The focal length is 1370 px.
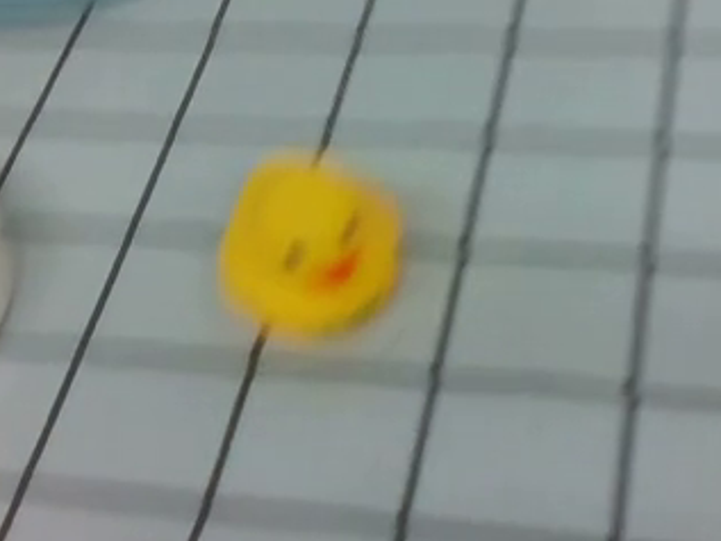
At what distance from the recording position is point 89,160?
0.41 m

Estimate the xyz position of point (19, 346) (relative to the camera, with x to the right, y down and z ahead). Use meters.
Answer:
(-0.093, 0.021, 0.376)

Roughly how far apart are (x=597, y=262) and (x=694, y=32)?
0.292 feet

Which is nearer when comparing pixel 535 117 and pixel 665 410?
pixel 665 410

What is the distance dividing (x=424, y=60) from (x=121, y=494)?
0.16 meters

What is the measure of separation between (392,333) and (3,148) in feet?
0.48

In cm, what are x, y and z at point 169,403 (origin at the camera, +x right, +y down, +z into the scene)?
(-4.9, 3.4, 35.7)

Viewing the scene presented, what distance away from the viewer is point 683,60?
1.305 ft

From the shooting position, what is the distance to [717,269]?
0.35m

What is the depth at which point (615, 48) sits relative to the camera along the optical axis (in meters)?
0.41

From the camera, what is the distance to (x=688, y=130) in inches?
15.02

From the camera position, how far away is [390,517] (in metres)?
0.33

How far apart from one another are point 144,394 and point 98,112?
10.8cm

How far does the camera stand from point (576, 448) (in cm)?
32.9

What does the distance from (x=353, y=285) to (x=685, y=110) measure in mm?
113

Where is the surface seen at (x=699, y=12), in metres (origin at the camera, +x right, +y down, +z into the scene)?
(0.101, -0.077, 0.408)

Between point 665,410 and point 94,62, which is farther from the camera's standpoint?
point 94,62

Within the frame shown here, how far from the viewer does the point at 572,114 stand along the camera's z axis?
1.289 ft

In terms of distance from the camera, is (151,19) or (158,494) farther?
(151,19)

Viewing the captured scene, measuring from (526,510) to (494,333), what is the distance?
1.97 inches

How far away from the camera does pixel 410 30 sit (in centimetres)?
42.4
